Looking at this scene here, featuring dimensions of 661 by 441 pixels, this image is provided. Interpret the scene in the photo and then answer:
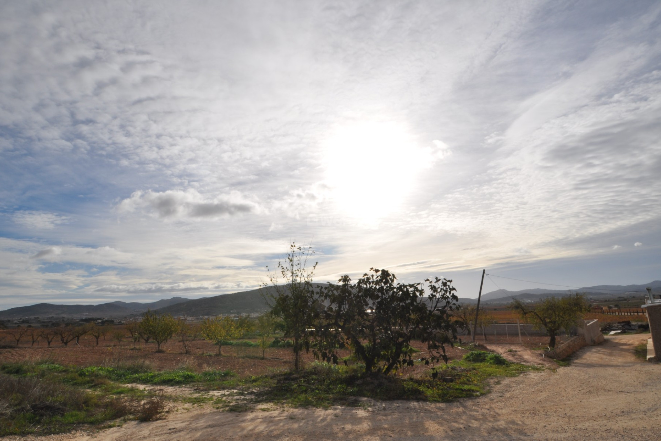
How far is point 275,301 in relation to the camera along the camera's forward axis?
13320 mm

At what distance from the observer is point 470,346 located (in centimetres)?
2353

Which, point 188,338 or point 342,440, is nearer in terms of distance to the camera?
point 342,440

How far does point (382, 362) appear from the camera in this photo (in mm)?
14508

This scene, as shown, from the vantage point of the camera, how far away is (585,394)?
10.1m

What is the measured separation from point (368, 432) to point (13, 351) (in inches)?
1024

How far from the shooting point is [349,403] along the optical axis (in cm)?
943

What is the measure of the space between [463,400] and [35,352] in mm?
24752

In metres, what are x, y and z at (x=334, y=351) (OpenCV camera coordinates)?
(0.12, 4.10, 12.25)

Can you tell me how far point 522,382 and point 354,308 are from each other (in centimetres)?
581

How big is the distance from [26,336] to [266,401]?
4564cm

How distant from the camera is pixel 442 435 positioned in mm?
7035

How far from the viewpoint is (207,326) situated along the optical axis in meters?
26.3

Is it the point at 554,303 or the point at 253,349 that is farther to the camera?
the point at 253,349

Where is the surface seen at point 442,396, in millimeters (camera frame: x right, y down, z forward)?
(2891, 4543, 10117)

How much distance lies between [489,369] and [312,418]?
9.07 meters

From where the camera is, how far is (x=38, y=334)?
1700 inches

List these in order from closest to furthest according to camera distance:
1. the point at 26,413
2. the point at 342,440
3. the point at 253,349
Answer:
1. the point at 342,440
2. the point at 26,413
3. the point at 253,349

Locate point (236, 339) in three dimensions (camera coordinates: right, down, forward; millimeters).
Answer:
(-8507, 10786, 35562)

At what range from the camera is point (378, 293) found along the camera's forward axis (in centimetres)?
1180

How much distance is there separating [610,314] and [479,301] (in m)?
35.2

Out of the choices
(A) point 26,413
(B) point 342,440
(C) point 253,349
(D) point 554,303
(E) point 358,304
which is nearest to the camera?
(B) point 342,440

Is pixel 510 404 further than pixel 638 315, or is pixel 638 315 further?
pixel 638 315
